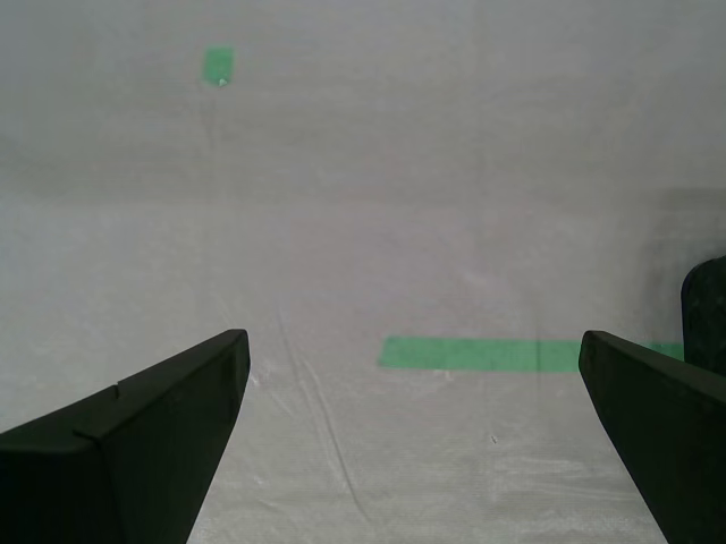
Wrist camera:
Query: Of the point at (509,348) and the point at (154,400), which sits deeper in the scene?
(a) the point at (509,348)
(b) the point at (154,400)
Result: (a) the point at (509,348)
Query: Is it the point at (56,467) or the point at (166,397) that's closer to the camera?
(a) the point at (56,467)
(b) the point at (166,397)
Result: (a) the point at (56,467)
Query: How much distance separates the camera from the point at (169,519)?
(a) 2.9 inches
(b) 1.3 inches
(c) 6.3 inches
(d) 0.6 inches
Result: (a) 2.9 inches
